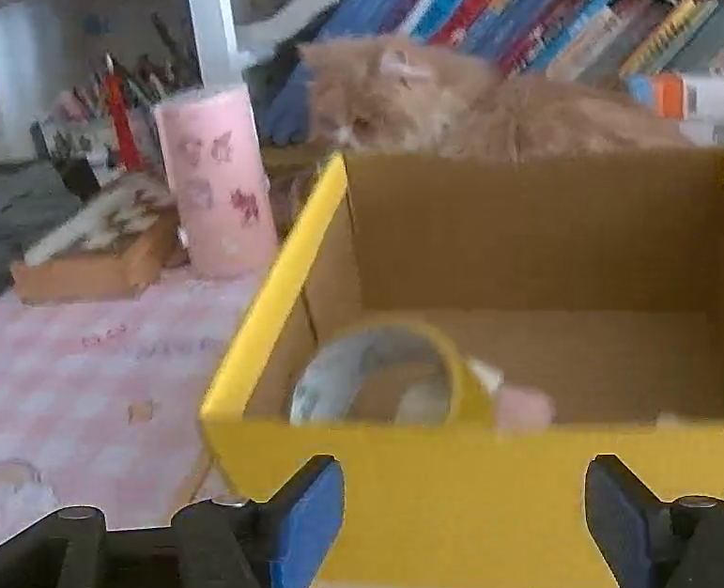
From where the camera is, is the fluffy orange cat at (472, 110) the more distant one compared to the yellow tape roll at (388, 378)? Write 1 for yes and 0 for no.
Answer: 1
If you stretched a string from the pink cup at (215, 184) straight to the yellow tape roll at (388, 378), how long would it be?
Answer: Around 332 mm, point to point.
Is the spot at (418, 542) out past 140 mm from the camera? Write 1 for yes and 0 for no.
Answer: 1
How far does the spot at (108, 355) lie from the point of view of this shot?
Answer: The spot at (108, 355) sits about 540 mm away.
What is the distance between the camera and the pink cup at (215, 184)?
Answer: The depth is 592 mm.
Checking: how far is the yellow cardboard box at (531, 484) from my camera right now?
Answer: About 236 mm from the camera.
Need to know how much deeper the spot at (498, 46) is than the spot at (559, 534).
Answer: By about 465 mm.
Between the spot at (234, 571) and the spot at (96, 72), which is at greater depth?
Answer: It would be the spot at (96, 72).
